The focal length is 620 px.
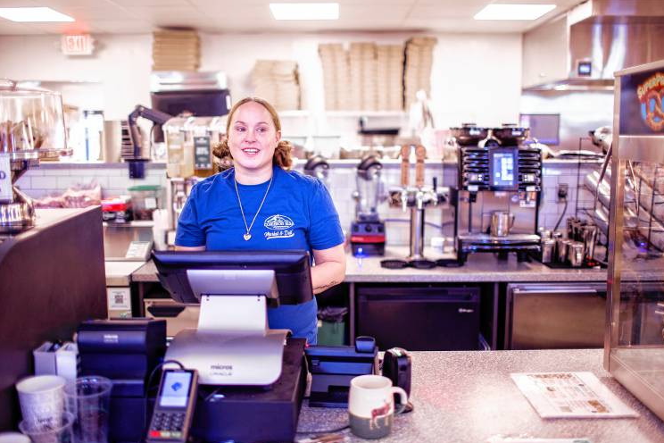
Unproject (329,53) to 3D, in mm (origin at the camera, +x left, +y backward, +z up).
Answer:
(24, -6723, 1839)

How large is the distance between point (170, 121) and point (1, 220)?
248 cm

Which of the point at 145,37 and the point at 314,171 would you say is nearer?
the point at 314,171

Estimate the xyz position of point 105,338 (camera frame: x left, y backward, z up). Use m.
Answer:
(0.56, -1.52, -0.29)

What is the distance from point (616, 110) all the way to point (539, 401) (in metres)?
0.92

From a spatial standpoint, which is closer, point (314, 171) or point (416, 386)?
point (416, 386)

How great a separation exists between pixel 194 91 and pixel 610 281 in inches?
200

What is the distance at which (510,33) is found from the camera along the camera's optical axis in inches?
280

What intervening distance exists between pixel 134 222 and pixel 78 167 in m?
0.66

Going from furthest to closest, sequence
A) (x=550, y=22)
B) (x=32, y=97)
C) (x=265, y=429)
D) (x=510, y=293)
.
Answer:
(x=550, y=22), (x=510, y=293), (x=32, y=97), (x=265, y=429)

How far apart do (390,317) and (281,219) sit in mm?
1656

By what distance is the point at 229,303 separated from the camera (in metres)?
1.63

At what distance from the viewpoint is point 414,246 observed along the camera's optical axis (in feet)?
13.1

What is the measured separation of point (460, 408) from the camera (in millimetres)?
1732

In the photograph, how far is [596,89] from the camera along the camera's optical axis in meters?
6.98

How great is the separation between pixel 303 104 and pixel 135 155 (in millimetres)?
3341

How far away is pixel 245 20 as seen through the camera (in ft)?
21.1

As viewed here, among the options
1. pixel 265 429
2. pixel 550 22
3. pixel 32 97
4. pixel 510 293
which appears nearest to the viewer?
pixel 265 429

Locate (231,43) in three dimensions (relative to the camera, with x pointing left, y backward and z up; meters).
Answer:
(1.16, -7.11, 2.06)

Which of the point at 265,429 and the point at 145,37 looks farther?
the point at 145,37

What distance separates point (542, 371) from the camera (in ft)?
6.63

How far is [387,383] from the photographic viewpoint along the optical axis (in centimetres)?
157

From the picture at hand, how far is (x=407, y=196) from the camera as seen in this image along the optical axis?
399 cm
